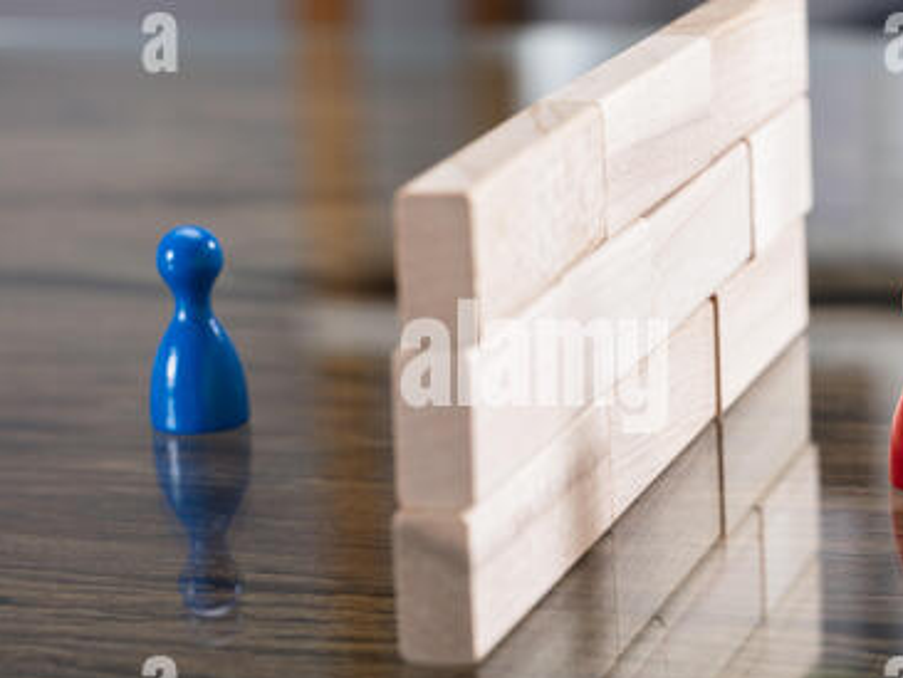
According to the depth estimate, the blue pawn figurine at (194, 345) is 445 mm from the camera.
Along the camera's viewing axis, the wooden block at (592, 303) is 381 mm out.
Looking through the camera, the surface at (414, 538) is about 351 mm away.
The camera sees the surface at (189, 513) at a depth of 410 mm.
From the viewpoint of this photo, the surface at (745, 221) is 453 mm away.
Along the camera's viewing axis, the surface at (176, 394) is 445 mm out.
